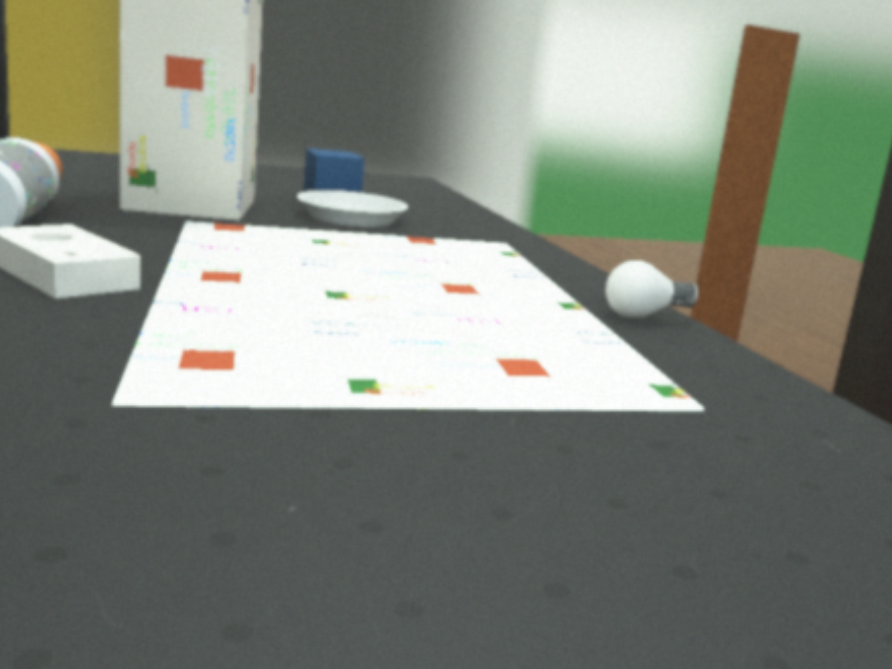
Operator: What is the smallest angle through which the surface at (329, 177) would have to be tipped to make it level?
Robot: 90 degrees
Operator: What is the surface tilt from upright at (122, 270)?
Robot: 0 degrees
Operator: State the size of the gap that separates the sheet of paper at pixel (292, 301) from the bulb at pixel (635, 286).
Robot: 0.5 inches
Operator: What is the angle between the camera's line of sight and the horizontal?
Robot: 17 degrees
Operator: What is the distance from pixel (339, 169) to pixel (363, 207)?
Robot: 1.6 inches
